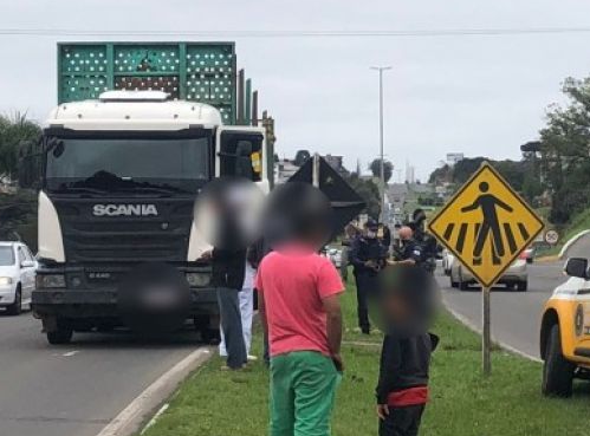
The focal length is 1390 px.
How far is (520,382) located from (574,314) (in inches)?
64.2

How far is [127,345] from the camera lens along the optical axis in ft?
65.5

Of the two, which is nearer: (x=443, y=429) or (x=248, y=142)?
(x=443, y=429)

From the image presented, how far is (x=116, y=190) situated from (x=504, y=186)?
20.7 ft

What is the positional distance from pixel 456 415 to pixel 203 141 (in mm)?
7899

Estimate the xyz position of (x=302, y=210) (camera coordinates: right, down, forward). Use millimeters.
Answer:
(41, -40, 7926)

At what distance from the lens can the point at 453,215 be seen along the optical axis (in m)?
15.0

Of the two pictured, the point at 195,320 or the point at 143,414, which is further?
the point at 195,320

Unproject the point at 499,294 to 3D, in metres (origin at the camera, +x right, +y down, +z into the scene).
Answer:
(5.96, 2.25, 40.41)

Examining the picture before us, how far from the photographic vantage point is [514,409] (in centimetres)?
1263

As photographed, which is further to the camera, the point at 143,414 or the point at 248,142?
the point at 248,142

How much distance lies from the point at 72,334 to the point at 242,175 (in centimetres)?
429

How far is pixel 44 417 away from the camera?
12442 mm

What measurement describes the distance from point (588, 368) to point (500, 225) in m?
2.31

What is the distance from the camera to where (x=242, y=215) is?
1375cm

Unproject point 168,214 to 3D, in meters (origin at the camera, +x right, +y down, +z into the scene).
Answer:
(-1.70, -0.05, 19.00)

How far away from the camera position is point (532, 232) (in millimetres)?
14781

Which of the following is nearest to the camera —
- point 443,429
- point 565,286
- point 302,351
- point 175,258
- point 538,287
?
point 302,351

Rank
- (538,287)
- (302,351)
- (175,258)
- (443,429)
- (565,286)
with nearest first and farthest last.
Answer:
(302,351)
(443,429)
(565,286)
(175,258)
(538,287)

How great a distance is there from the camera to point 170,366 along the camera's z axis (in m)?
16.6

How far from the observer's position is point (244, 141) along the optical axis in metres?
19.5

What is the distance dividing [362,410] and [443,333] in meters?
10.2

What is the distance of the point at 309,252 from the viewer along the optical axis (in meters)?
7.95
